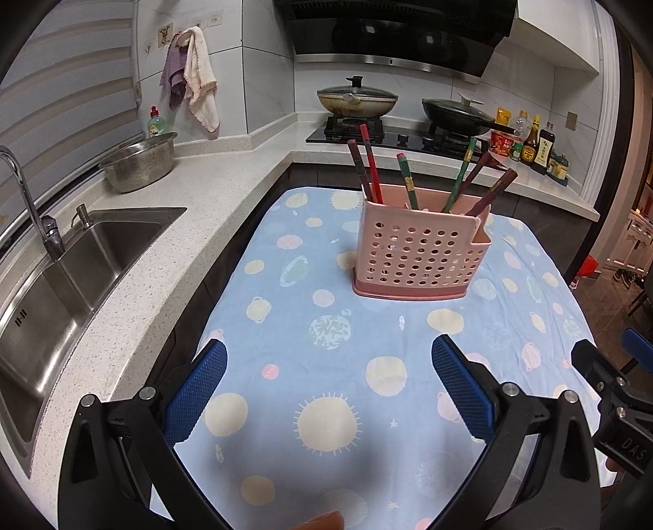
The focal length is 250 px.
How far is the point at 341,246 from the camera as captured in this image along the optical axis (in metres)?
0.43

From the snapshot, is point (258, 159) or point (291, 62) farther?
point (291, 62)

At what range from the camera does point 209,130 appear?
2.162 ft

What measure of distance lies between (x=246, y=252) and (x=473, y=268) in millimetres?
366

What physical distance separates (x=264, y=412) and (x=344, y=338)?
0.13 meters

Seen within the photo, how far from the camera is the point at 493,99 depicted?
34.16 inches

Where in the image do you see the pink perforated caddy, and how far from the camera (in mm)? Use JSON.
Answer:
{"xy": [420, 253], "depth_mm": 295}

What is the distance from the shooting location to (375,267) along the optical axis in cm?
32.1

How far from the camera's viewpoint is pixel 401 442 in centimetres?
20.0

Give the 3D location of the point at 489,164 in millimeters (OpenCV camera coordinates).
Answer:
(580, -355, 708)

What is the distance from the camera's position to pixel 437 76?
87.6cm

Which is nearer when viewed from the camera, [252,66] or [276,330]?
[276,330]

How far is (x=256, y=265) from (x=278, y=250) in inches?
1.97

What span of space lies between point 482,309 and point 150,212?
0.65 metres

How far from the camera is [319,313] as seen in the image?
324 millimetres

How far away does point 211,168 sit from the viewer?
1.974ft

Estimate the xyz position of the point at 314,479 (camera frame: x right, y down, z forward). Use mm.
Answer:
(-12, 204, 172)

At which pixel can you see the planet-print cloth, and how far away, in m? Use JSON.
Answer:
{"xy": [326, 367], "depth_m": 0.267}
